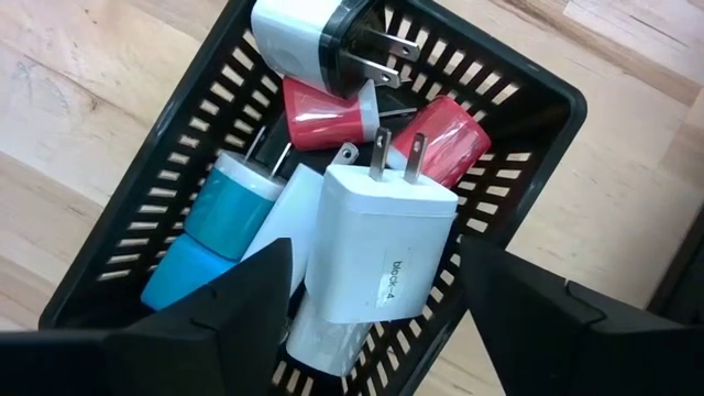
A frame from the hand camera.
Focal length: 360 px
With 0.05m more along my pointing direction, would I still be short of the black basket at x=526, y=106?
No.

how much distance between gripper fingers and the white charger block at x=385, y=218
The fingertips are 0.013m from the white charger block at x=385, y=218.

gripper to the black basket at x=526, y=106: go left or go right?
I'd say right.

